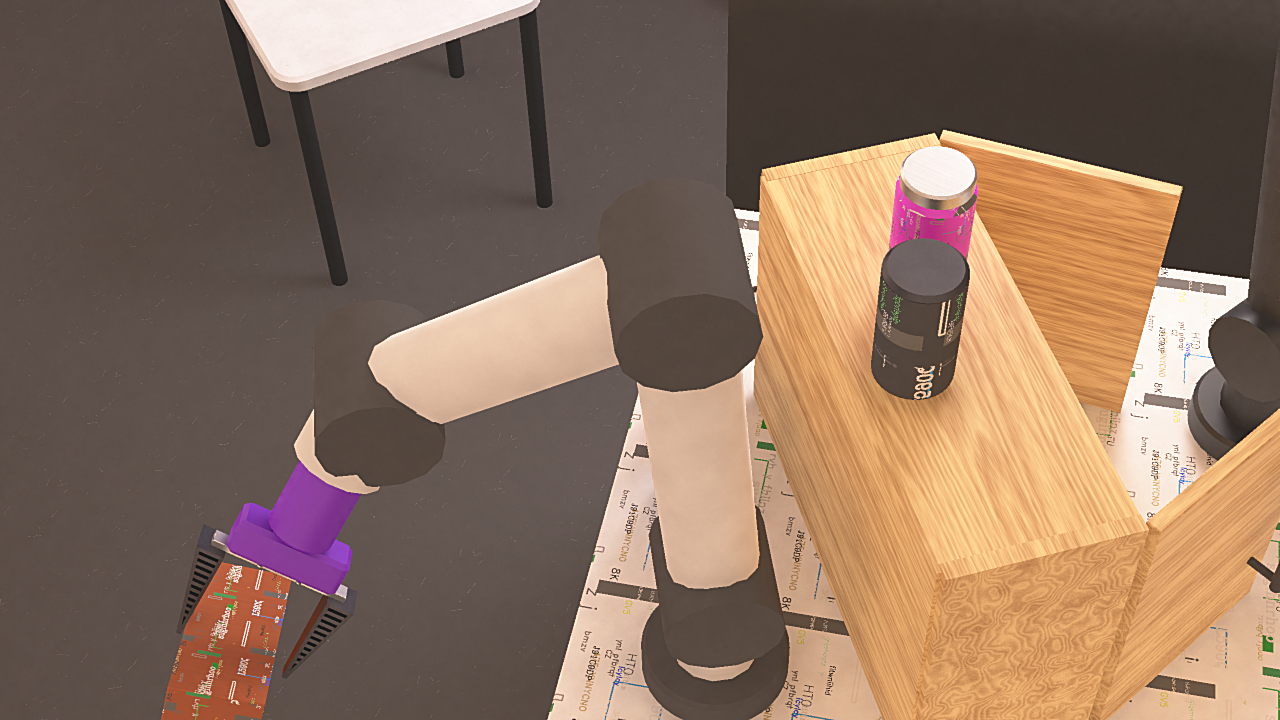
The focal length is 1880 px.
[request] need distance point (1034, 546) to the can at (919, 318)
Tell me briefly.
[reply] A string stretched from point (1034, 546) to the can at (919, 318) would measure 0.6 feet.
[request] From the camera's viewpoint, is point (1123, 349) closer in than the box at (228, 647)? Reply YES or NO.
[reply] NO
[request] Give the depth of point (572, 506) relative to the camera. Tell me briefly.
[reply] From the lens, point (572, 506) is about 9.3 feet away.
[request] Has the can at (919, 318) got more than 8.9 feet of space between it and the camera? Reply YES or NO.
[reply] NO
